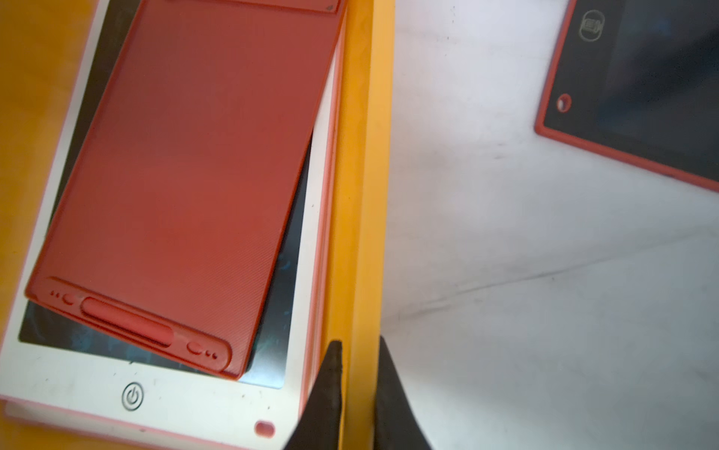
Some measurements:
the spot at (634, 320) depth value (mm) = 130
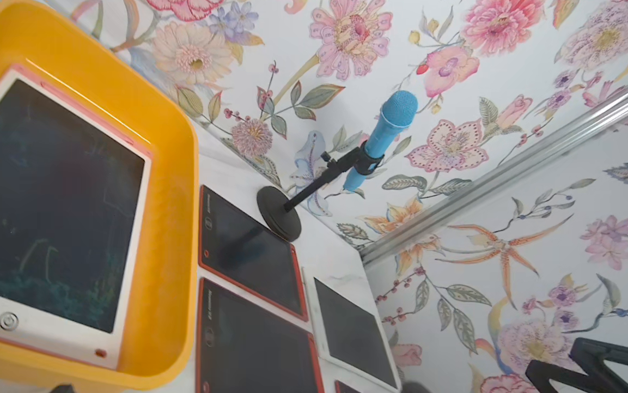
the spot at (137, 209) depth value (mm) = 395
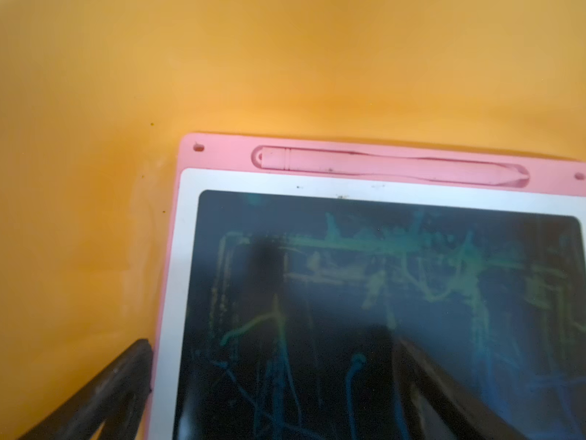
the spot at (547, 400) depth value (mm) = 103
